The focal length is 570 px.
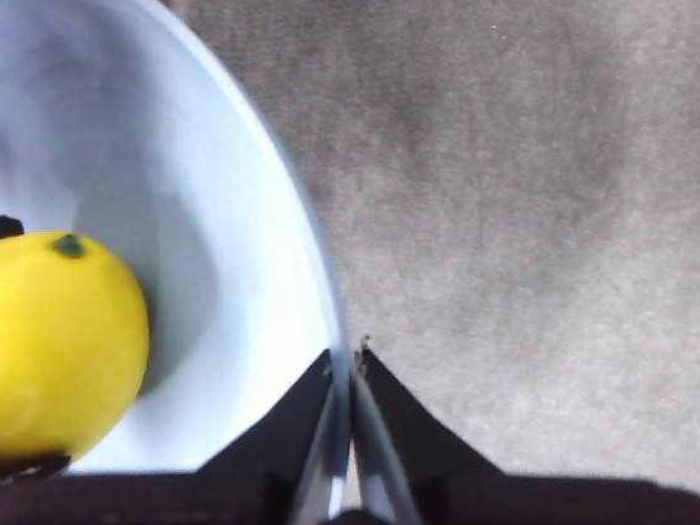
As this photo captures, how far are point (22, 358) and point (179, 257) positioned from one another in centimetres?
4.9

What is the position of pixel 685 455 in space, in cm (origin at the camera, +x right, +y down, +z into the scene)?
(10.8, 6.2, 18.5)

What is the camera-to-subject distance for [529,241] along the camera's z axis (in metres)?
0.204

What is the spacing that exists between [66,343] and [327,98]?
0.467 feet

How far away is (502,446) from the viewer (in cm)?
21.7

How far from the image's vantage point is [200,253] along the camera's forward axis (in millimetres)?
166

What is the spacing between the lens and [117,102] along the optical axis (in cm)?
16.5

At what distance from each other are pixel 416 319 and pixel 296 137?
0.096 metres

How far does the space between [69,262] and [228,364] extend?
0.183 ft

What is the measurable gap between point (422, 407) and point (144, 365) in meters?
0.113

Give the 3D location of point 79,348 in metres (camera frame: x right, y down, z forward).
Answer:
(-0.076, 0.024, 0.161)

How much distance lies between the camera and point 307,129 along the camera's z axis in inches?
9.80

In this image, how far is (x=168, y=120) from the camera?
15.7cm

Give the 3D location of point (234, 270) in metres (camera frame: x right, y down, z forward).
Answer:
(-0.032, 0.002, 0.159)

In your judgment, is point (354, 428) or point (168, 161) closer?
point (354, 428)

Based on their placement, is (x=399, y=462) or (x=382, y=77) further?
(x=382, y=77)

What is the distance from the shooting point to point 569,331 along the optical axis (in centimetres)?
20.0

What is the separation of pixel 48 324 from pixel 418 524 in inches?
4.97

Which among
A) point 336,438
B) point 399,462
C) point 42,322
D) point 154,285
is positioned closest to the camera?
point 399,462

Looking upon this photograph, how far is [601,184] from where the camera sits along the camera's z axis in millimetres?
189

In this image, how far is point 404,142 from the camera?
0.225 meters

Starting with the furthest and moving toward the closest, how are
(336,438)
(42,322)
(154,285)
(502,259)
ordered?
(502,259) → (154,285) → (42,322) → (336,438)
